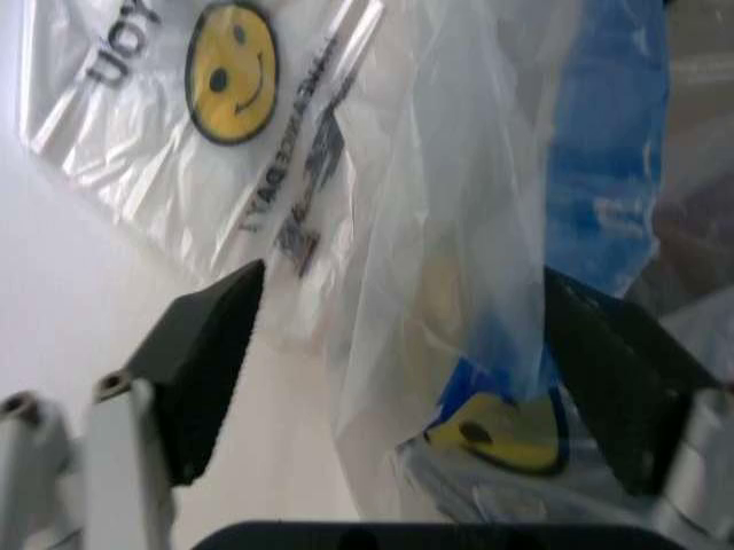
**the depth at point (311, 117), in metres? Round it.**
0.42 metres.

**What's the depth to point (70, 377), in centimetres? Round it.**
32 centimetres.

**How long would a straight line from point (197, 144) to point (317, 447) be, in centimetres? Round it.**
29 centimetres.

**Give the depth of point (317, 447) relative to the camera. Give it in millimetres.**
463 millimetres.

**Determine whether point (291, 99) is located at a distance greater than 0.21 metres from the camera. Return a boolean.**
True

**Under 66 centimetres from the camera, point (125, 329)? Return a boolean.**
True

